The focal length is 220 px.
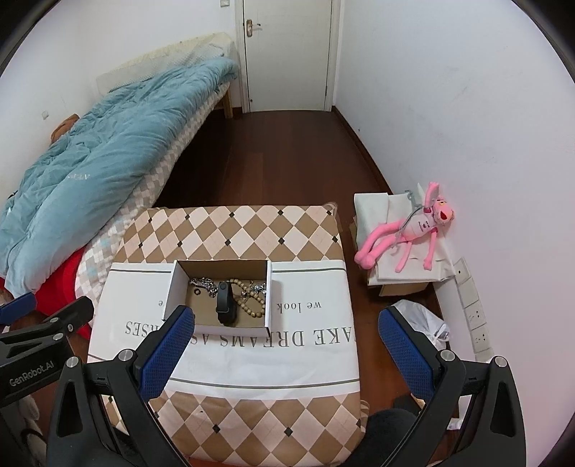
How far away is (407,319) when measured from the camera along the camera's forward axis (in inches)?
27.00

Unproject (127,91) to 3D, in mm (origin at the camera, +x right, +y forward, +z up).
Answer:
(-1367, 1191, 1319)

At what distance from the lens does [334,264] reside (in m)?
0.457

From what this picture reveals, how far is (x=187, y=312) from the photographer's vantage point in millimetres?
100

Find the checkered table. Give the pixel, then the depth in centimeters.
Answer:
(233, 230), 50.9 centimeters

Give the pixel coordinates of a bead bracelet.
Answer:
[252, 300]

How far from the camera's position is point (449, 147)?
1.998 feet

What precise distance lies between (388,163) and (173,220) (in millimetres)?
1154

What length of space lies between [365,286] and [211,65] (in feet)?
5.743

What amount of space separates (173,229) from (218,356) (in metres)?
0.333

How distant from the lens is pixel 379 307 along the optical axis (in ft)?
2.808

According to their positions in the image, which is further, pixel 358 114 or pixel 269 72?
pixel 269 72

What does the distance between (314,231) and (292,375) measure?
1.031 feet

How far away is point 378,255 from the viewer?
73.1 cm

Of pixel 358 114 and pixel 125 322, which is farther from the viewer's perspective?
pixel 358 114

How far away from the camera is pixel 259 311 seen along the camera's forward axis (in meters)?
0.389

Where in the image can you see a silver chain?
(202, 283)

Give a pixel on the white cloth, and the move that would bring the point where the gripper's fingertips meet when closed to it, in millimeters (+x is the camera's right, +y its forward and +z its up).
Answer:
(223, 359), offset (-110, 212, -165)

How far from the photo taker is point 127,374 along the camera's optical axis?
52mm

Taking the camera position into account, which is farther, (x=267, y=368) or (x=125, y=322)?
(x=125, y=322)

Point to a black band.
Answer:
(226, 305)

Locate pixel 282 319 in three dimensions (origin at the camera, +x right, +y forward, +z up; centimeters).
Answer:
(-0.5, 38.8, -13.7)
